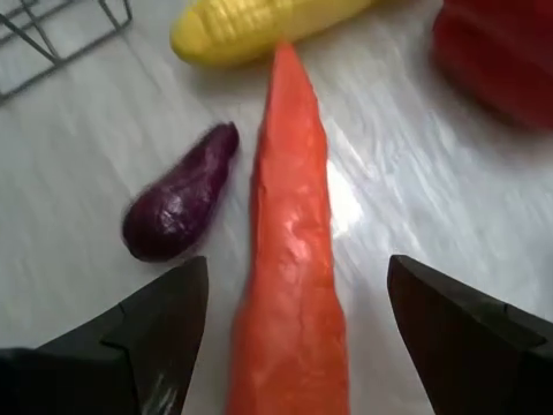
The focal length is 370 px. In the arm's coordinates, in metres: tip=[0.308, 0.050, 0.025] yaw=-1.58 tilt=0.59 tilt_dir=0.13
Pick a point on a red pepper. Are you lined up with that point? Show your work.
Red pepper: pixel (533, 52)
Going straight down, the gripper lands at: (300, 272)
Offset right in the picture ≈ 0.072 m
Offset up in the picture ≈ 0.066 m
Picture right, in the arm's axes = (cos(yaw), sin(yaw)) = (cos(-1.58), sin(-1.58)) = (-0.009, -1.000)
Picture up, in the arm's axes = (-sin(yaw), cos(yaw)) = (1.000, -0.009)
Move = offset right · picture right + offset up · picture up = 0.072 · (-0.009, -1.000) + 0.066 · (1.000, -0.009) = (0.065, -0.073) m
Target = tip + move = (0.308, 0.050) + (0.065, -0.073) = (0.373, -0.023) m
Length of the move = √(0.065² + (-0.073)²) = 0.098 m
Lined up (within 0.02 m)? 0.098 ≥ 0.02, so no
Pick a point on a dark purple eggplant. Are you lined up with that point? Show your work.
Dark purple eggplant: pixel (168, 218)
Going straight down, the gripper lands at: (300, 272)
Offset right in the picture ≈ -0.041 m
Offset up in the picture ≈ 0.018 m
Picture right, in the arm's axes = (cos(yaw), sin(yaw)) = (cos(-1.58), sin(-1.58)) = (-0.009, -1.000)
Picture up, in the arm's axes = (-sin(yaw), cos(yaw)) = (1.000, -0.009)
Move = offset right · picture right + offset up · picture up = -0.041 · (-0.009, -1.000) + 0.018 · (1.000, -0.009) = (0.018, 0.041) m
Target = tip + move = (0.308, 0.050) + (0.018, 0.041) = (0.326, 0.091) m
Length of the move = √(0.018² + 0.041²) = 0.045 m
Lined up (within 0.02 m)? 0.045 ≥ 0.02, so no
